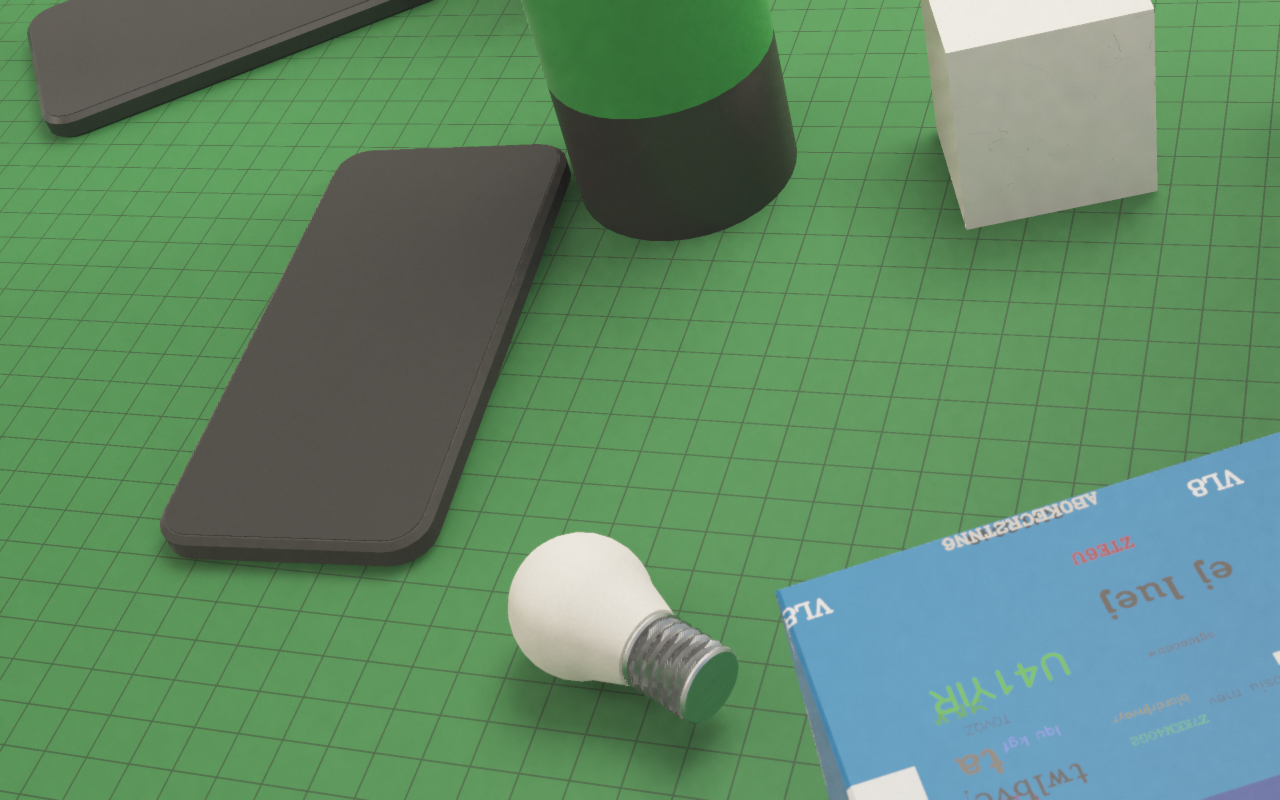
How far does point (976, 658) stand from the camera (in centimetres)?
28.2

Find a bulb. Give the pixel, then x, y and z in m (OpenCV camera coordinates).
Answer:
[614, 627], at (-0.005, 0.045, 0.355)

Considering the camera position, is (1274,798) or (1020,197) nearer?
(1274,798)

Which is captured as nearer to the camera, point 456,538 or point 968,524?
point 968,524

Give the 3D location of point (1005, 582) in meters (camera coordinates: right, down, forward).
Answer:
(0.059, 0.029, 0.291)

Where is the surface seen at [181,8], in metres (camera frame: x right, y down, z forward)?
(-0.151, -0.129, 0.595)

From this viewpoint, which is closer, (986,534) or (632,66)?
(986,534)

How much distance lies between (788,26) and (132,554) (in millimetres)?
240

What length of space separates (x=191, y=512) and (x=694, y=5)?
168 mm

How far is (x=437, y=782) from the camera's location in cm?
36.7

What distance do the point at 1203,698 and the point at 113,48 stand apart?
17.21 inches

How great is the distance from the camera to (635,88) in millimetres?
437

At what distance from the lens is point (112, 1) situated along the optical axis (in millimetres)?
609

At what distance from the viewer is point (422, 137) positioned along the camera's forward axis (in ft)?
1.73

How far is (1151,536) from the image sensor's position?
291 mm

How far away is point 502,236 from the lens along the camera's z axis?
47.4 cm

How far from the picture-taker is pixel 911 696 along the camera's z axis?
280 mm
